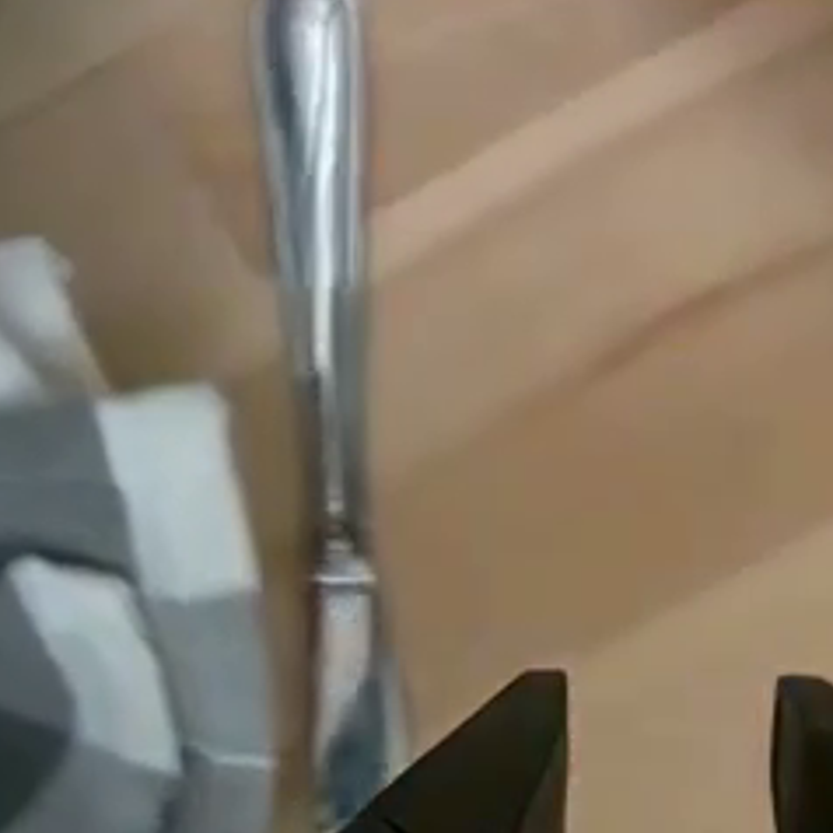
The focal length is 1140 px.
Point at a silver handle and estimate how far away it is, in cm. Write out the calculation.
Location: (309, 12)
Opposite edges: (273, 250), (360, 249)
Span in the image = sqrt((360 - 273)^2 + (250 - 249)^2) = 87 px
Physical span ≈ 1.6 cm
Distance from the camera = focal length * physical span / span in the image = 1140 * 1.6 / 87 = 21.0 cm
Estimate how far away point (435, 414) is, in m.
0.22
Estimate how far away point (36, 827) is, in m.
0.19
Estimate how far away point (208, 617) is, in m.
0.19
